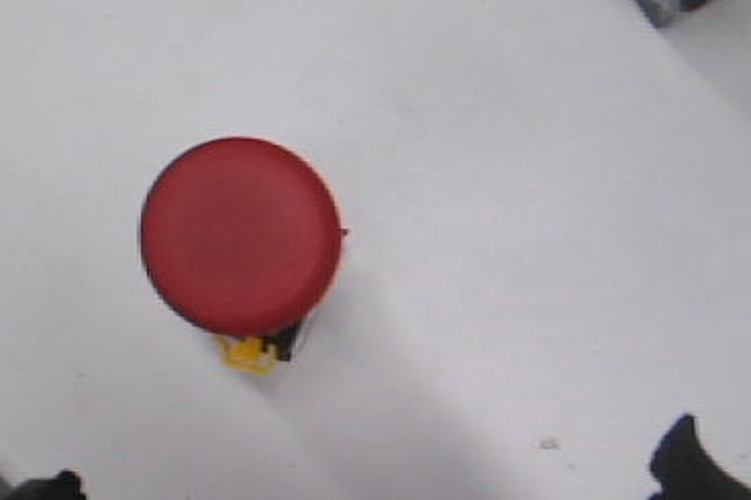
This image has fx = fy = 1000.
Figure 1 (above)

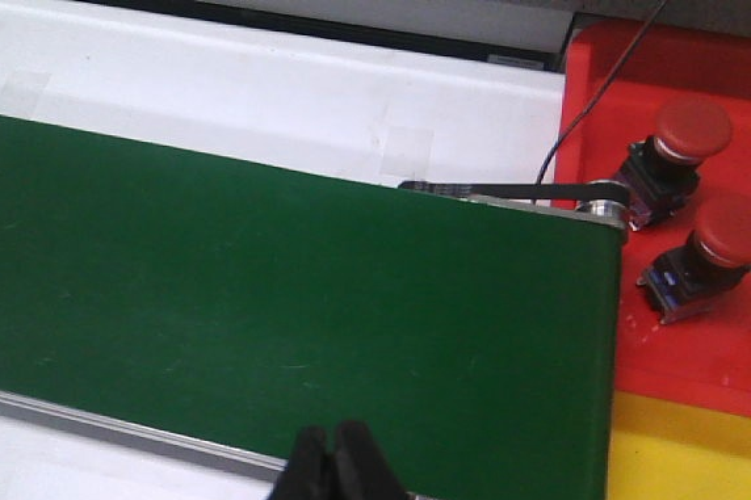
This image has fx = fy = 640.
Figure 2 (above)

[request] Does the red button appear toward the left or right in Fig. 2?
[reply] right
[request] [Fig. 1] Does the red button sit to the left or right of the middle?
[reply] left
